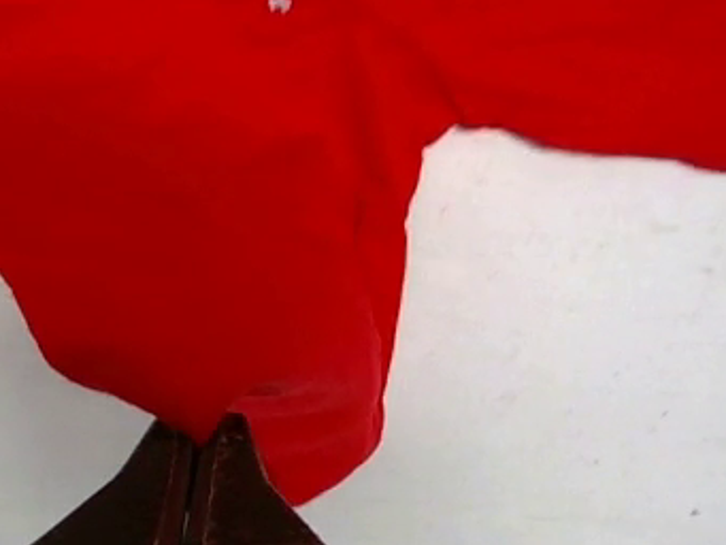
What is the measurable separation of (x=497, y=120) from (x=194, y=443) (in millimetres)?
183

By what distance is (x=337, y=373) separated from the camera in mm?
277

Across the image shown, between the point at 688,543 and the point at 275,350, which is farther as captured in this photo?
the point at 688,543

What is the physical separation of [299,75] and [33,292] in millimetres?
108

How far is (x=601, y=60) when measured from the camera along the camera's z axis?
275 mm

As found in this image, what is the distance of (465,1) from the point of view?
0.852 ft

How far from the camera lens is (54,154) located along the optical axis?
245 millimetres

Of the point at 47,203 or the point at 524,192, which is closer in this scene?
the point at 47,203

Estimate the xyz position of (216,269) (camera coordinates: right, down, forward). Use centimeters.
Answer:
(-4.7, -0.1, 26.3)

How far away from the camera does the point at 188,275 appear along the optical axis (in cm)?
26.3

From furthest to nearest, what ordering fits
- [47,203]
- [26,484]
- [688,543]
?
[688,543]
[26,484]
[47,203]

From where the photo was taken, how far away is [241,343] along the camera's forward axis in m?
0.270

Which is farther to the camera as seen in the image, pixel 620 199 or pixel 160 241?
pixel 620 199

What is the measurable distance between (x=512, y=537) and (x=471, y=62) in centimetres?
17.9

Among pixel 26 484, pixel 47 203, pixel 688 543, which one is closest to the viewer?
pixel 47 203

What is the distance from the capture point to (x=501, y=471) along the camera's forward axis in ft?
1.044

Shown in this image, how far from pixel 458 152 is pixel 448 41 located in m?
0.034

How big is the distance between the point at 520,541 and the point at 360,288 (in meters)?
0.129

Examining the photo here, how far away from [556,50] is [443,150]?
0.044m

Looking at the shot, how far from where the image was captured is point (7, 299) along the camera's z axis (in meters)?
0.257

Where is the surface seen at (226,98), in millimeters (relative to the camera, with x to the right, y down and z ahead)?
(-41, -52, 251)

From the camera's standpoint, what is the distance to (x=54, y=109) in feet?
0.786

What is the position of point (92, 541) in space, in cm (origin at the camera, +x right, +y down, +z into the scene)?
(-2.8, 2.8, 8.2)
